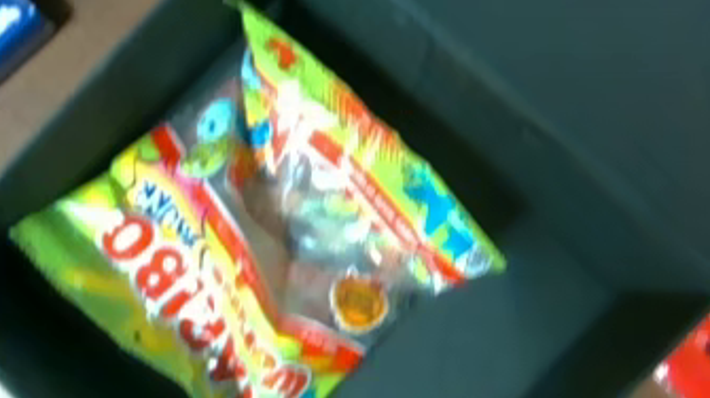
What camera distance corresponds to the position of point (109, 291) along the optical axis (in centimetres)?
26.7

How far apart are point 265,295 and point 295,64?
3.54 inches

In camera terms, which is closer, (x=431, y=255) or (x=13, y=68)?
(x=431, y=255)

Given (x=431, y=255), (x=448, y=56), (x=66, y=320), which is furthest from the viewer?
(x=66, y=320)

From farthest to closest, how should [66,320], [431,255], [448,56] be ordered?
[66,320] > [431,255] > [448,56]

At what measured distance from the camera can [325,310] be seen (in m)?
0.27

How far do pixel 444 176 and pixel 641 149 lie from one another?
89mm

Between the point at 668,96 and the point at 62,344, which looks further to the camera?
the point at 62,344

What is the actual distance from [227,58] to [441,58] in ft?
0.35

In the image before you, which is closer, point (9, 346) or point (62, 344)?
point (9, 346)

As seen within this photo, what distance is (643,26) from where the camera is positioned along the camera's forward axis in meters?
0.24

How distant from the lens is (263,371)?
260 millimetres

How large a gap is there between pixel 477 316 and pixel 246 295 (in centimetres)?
9.8

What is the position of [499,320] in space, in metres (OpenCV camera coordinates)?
(0.058, 0.050, 0.291)

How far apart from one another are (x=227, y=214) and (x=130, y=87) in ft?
0.20

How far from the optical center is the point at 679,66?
0.24 m

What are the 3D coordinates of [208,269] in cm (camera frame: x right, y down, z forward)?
(-5.9, 2.8, 26.9)

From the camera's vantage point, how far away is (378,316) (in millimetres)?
273

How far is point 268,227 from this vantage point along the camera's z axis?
0.27 metres

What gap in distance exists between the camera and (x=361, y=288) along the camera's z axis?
27.1cm

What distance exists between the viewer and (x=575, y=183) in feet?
0.77

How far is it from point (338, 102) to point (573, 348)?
13.6 cm

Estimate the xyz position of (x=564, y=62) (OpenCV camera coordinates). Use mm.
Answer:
(66, -43, 229)
